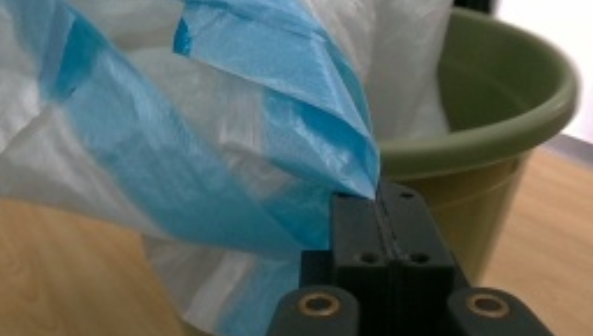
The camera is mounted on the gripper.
### The spot at (x=47, y=251) — depth?
42.1 centimetres

### Depth ordering question: the spot at (x=82, y=237) in front of the spot at (x=68, y=295) relative to the camera?
No

### Which one's further back, the spot at (x=455, y=24) or the spot at (x=420, y=249)?
The spot at (x=455, y=24)

